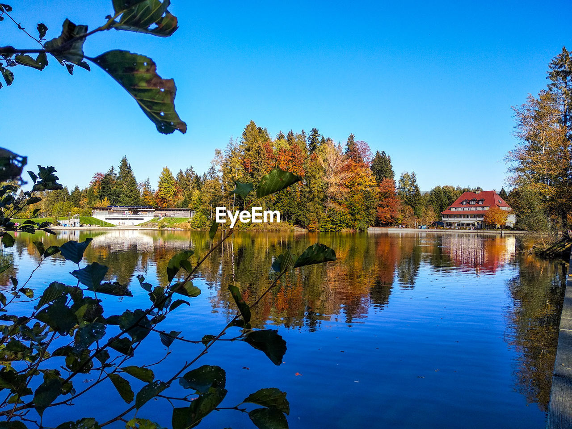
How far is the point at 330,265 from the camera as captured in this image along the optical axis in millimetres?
16953

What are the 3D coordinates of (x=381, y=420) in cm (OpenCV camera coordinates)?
(105, 224, 439)

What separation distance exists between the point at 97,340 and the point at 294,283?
11.8 meters

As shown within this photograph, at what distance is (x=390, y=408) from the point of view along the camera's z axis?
15.2 ft

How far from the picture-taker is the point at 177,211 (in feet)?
206

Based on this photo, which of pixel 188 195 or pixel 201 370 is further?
pixel 188 195

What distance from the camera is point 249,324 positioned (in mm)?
909

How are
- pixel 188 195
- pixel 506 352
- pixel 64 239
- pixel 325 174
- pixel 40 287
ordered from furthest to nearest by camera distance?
1. pixel 188 195
2. pixel 325 174
3. pixel 64 239
4. pixel 40 287
5. pixel 506 352

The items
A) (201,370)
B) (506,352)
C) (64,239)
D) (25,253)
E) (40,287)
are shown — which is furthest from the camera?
(64,239)

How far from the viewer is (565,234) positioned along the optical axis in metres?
22.6

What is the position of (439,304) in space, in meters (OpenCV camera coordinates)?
(3.75, 2.19, 9.86)

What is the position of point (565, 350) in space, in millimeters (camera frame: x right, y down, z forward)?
(2411, 1172, 3480)

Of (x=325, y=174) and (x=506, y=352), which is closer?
(x=506, y=352)

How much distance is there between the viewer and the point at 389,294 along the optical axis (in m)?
11.1

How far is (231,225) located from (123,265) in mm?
16121

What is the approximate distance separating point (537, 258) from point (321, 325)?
1864cm

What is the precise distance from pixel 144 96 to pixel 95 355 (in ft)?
2.41

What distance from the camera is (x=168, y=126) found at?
1.93ft

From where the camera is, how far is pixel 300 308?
365 inches

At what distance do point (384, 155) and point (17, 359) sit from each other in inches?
2762

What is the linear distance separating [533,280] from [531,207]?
11.2m

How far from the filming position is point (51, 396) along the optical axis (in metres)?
0.79

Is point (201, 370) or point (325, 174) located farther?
point (325, 174)
